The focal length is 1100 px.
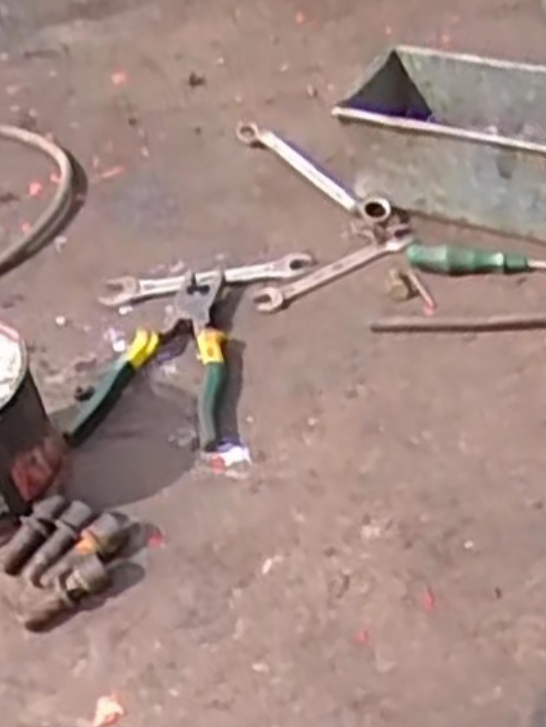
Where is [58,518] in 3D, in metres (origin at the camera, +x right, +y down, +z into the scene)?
(-0.140, 0.103, 0.745)

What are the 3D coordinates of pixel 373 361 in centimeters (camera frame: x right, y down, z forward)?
(7.5, -0.2, 81.4)

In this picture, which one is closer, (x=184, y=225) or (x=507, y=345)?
(x=507, y=345)

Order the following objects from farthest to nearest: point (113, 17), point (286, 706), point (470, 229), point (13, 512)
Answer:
point (113, 17) > point (470, 229) > point (13, 512) > point (286, 706)

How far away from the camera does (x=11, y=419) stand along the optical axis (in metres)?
0.72

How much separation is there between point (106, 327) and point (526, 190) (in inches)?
13.92

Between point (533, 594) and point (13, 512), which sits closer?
point (533, 594)

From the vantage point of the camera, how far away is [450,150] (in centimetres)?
84.9

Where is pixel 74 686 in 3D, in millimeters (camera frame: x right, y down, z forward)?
(-119, 195, 678)

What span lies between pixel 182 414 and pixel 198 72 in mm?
413

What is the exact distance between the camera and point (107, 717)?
2.149 feet

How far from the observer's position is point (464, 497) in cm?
70.8

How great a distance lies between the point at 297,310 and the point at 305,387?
0.09 m

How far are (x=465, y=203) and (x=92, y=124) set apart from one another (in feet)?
1.26

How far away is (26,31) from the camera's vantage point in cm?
122.4

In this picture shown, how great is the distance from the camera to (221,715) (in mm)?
637

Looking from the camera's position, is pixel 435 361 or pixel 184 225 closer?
pixel 435 361

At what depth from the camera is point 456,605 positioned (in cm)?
65.5

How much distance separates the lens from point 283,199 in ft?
3.17

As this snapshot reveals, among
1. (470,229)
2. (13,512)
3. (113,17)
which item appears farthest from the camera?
(113,17)

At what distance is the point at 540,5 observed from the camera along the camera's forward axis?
107.8 centimetres

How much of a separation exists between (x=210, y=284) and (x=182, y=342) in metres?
0.06

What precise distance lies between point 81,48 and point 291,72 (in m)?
0.23
